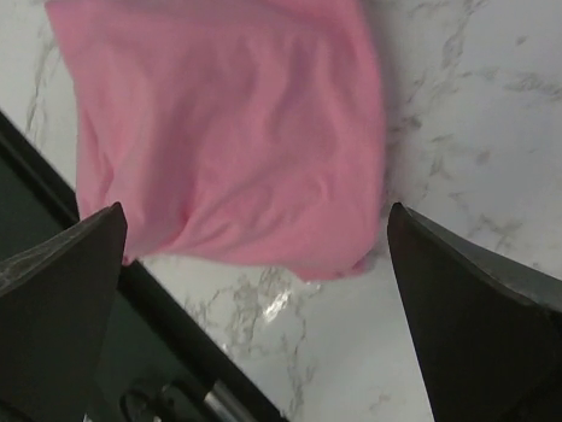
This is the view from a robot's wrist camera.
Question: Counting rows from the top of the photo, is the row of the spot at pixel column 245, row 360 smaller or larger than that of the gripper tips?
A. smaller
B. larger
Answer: B. larger

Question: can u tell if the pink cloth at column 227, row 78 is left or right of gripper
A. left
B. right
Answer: A. left

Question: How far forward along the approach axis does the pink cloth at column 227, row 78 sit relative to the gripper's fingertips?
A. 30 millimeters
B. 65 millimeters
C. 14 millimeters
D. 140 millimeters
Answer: D. 140 millimeters

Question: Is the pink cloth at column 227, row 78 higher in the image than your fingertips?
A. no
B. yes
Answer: B. yes

